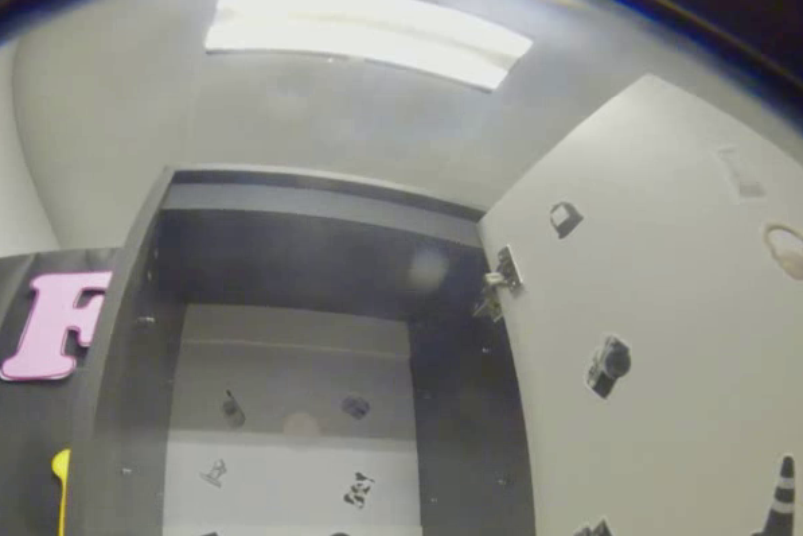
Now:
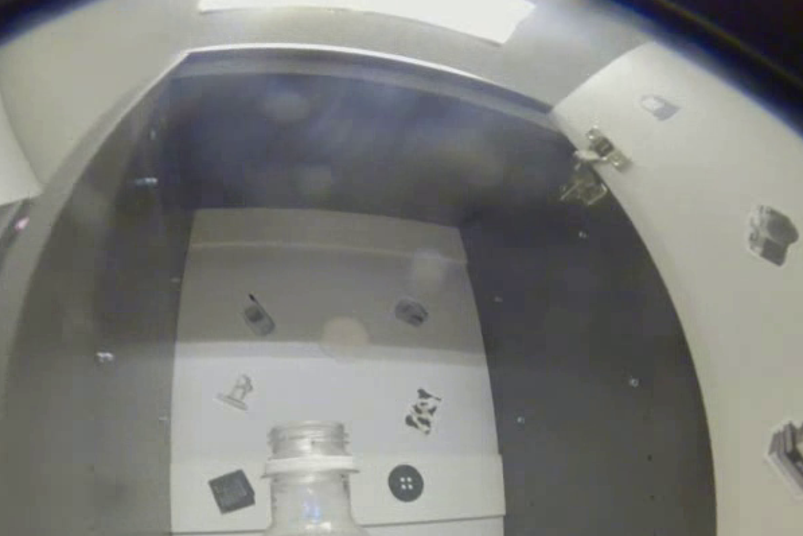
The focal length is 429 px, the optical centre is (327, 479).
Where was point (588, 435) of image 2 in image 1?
[475, 516]
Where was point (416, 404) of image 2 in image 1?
[353, 485]
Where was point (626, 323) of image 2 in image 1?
[505, 433]
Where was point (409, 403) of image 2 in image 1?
[348, 484]
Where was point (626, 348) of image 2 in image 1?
[503, 452]
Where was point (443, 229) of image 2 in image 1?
[393, 324]
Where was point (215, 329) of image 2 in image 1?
[199, 418]
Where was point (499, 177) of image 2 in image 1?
[436, 286]
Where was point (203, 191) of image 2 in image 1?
[192, 294]
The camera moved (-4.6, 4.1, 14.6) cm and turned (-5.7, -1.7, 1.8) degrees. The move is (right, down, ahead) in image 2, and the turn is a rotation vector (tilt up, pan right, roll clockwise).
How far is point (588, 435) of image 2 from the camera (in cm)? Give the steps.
Same point in image 1: (475, 516)
Lens distortion: too large to triangulate
Estimated depth ≈ 33.8 cm
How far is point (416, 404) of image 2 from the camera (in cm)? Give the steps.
Same point in image 1: (353, 485)
Lens distortion: too large to triangulate
Estimated depth ≈ 47.7 cm
